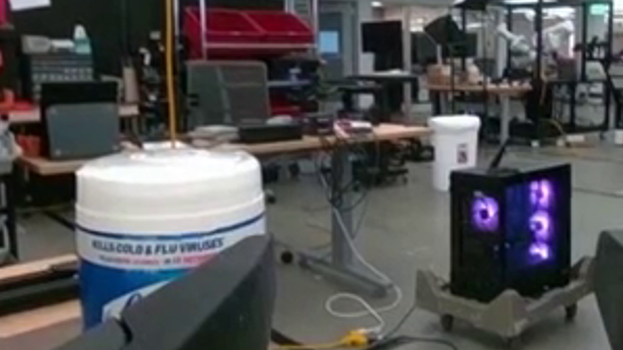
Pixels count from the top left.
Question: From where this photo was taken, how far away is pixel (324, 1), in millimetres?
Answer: 5305 millimetres

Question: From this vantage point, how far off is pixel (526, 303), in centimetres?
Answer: 214.3 centimetres

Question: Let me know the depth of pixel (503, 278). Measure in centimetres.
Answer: 216.2 centimetres

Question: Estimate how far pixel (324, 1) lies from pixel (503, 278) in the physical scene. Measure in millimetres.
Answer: 3619 millimetres

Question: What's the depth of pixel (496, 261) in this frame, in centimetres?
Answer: 217.3 centimetres

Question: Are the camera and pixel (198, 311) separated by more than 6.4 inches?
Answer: no

